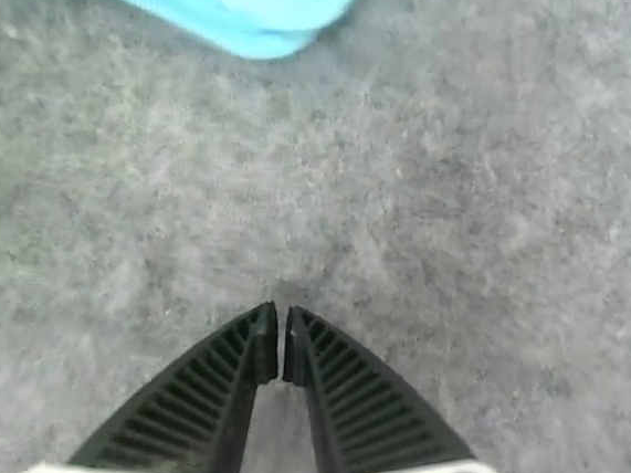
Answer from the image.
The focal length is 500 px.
### farther from camera: point x=569, y=58 or point x=260, y=428? Answer in a sentence.
Of point x=569, y=58 and point x=260, y=428, the one farther from the camera is point x=569, y=58.

### farther from camera: point x=609, y=193 or point x=129, y=384? Answer in a sentence.
Of point x=609, y=193 and point x=129, y=384, the one farther from the camera is point x=609, y=193.

### farther from camera: point x=166, y=119 or point x=484, y=16? Answer in a sentence.
Of point x=166, y=119 and point x=484, y=16, the one farther from the camera is point x=484, y=16.

### What's the as-the-crow-flies distance from point x=129, y=384 to point x=166, y=119? Answer in a sentence.
distance from point x=129, y=384 to point x=166, y=119 is roughly 7.7 centimeters

### What's the camera depth reading for point x=608, y=435? Answer in a sentence.
Relative to the camera, point x=608, y=435 sits at a depth of 16.0 centimeters.

### Let me check the distance from point x=569, y=58 to point x=608, y=435. Answer in a sentence.
The actual distance between point x=569, y=58 and point x=608, y=435 is close to 13.0 centimeters.

